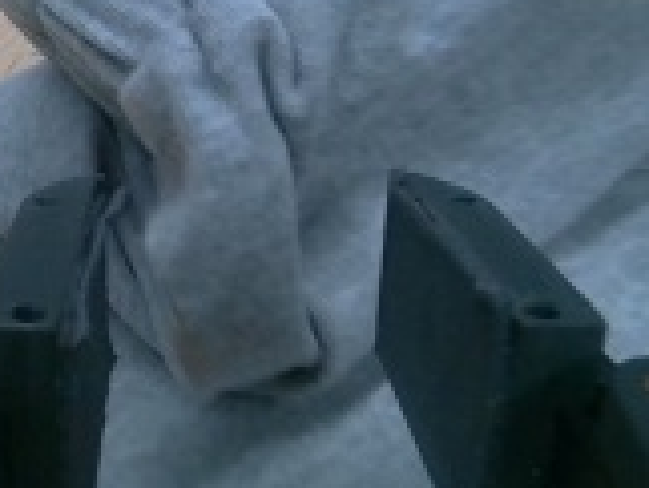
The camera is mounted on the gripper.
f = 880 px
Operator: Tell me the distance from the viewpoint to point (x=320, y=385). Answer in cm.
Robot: ~13.6cm
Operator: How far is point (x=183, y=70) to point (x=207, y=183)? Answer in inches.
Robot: ~0.5in
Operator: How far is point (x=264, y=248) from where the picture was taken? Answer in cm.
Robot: ~10.2cm
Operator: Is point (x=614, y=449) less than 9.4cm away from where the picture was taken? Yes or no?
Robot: yes
